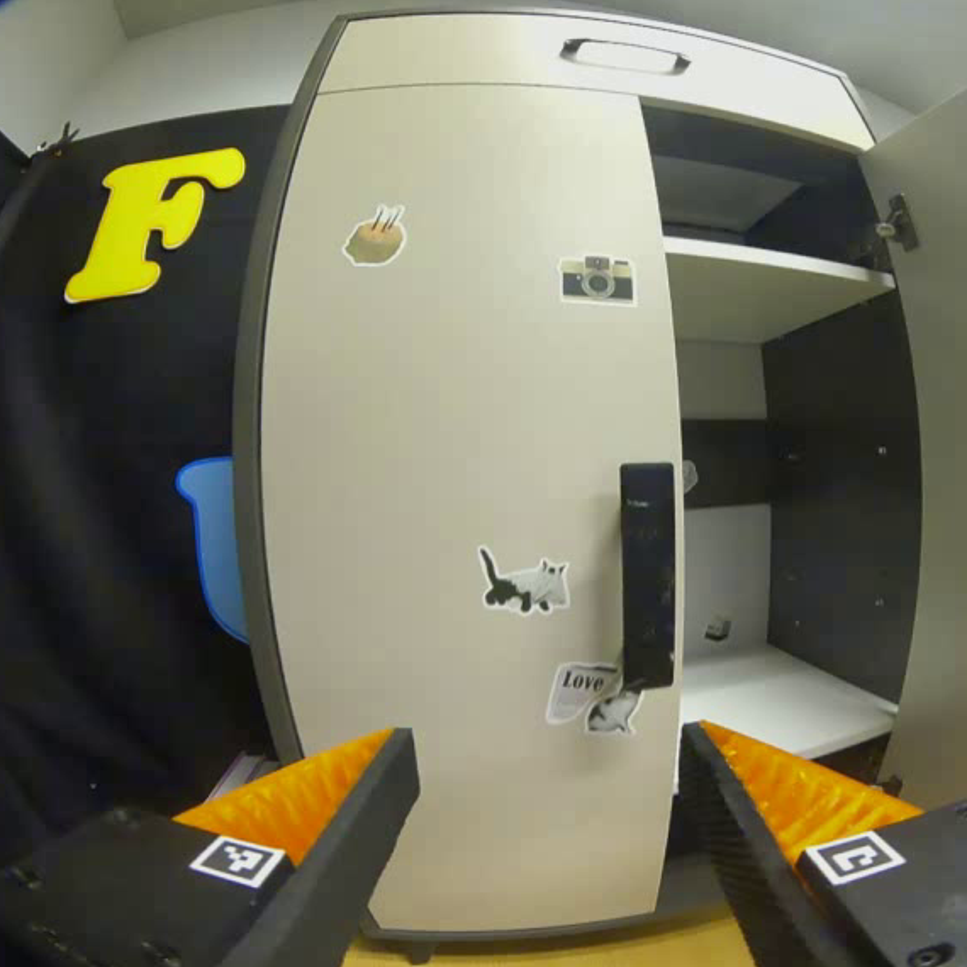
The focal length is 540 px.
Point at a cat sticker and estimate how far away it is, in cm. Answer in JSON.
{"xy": [528, 592], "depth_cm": 31.6}
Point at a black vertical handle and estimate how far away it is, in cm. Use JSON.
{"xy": [650, 477], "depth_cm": 28.8}
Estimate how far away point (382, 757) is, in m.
0.124
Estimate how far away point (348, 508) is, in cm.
30.1
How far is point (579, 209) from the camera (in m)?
0.325
